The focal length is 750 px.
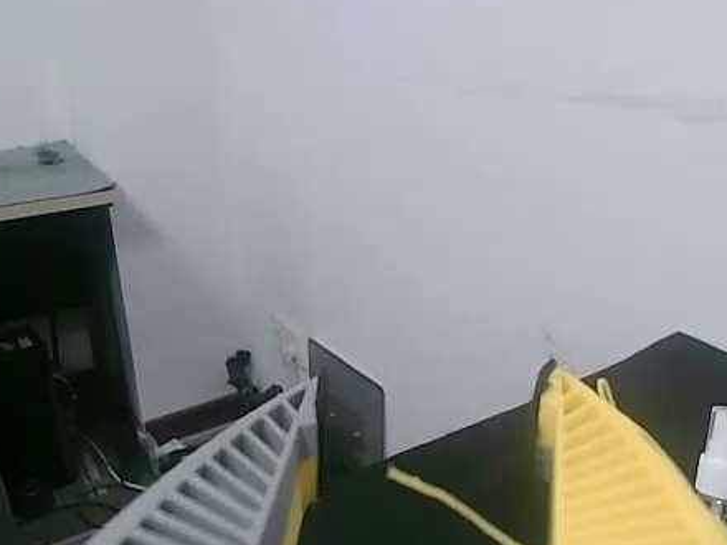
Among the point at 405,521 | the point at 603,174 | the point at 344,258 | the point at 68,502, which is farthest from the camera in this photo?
the point at 68,502

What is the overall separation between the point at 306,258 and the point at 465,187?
0.507 metres

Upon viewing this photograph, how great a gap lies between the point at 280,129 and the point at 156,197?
17.20 inches

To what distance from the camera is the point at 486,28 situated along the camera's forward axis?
2.774ft

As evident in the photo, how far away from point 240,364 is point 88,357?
33.3cm

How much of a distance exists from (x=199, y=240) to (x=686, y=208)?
3.936ft

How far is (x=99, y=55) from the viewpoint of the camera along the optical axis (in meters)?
1.531

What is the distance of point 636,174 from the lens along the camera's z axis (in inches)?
28.68

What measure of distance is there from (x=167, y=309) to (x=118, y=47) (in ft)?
1.893

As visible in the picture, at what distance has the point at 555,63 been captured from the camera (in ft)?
2.537

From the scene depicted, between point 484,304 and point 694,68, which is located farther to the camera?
point 484,304

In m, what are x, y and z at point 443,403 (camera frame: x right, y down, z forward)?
(0.122, 0.200, 1.140)

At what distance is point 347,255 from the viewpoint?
1264 millimetres

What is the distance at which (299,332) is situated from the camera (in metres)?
1.502

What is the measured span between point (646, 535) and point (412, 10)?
926 millimetres

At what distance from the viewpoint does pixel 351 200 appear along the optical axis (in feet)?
3.934

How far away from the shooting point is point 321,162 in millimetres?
1249

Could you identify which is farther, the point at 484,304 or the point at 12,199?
the point at 12,199

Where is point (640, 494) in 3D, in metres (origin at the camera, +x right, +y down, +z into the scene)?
(0.038, 0.031, 0.102)

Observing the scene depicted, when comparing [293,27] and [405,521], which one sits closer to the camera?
[405,521]

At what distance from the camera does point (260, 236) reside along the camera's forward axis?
5.051ft

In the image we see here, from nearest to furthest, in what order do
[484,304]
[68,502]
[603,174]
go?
[603,174]
[484,304]
[68,502]

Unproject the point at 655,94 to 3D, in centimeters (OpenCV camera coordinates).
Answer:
(27.1, -16.5, 68.6)
